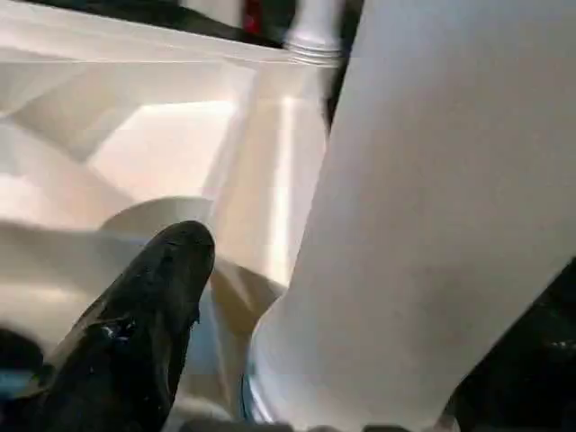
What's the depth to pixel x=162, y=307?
The camera is 69 mm from pixel x=162, y=307.
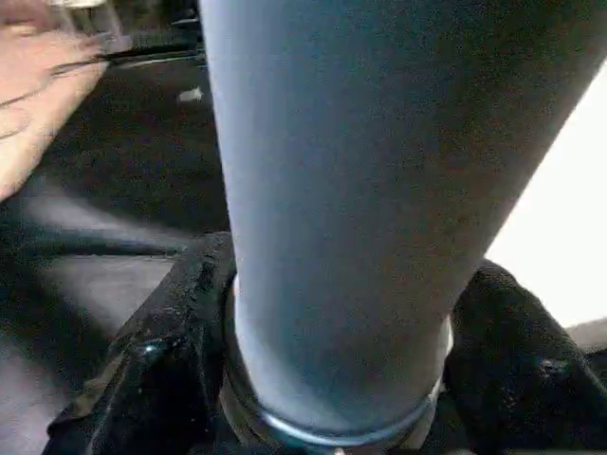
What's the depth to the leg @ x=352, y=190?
The camera is 46 mm from the leg @ x=352, y=190.
